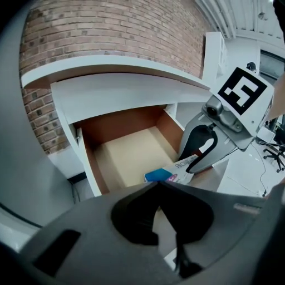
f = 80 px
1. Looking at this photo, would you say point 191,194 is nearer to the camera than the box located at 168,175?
Yes
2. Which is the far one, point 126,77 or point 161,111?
Point 161,111
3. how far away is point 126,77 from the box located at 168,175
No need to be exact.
208 mm
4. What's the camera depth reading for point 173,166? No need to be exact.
149 mm
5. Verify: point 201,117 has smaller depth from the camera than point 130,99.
Yes
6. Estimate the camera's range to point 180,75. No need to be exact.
142 mm
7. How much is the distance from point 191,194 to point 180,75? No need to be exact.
215 mm
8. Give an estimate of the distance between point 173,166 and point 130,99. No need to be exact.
171 mm
